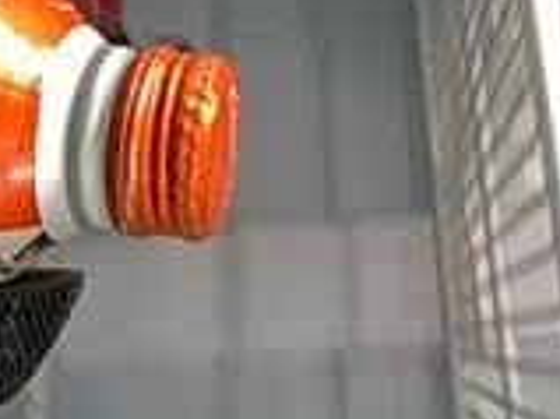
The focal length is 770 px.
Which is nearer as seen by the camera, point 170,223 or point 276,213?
point 170,223

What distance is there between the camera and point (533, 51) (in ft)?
0.650

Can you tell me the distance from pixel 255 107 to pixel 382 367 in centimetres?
20.6

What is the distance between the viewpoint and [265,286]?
1.733 ft

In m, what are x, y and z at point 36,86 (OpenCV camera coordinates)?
(-0.045, -0.023, 0.143)

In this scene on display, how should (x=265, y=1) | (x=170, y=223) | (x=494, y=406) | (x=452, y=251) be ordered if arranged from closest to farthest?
(x=170, y=223), (x=494, y=406), (x=452, y=251), (x=265, y=1)

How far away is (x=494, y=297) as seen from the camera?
0.342 metres

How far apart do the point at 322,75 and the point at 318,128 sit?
0.134ft

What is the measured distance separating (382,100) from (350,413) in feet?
0.721

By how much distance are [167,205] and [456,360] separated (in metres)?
0.390

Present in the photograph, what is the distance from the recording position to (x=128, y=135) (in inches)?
5.72

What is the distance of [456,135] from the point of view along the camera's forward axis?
0.434 metres

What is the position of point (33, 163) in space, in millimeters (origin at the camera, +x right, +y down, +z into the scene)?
(-46, -9, 144)

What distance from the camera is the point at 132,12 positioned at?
1.910 ft

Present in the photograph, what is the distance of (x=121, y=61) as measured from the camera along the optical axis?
15.2cm

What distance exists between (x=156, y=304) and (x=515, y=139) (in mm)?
320

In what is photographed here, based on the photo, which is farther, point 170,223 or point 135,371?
point 135,371

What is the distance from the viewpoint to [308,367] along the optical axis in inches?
21.04

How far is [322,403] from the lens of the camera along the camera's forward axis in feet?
1.742

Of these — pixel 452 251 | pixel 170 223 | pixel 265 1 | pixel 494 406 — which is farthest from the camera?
pixel 265 1

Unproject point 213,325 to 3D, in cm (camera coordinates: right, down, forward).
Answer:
(-4.4, 7.6, 52.8)

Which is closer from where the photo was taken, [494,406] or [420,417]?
[494,406]
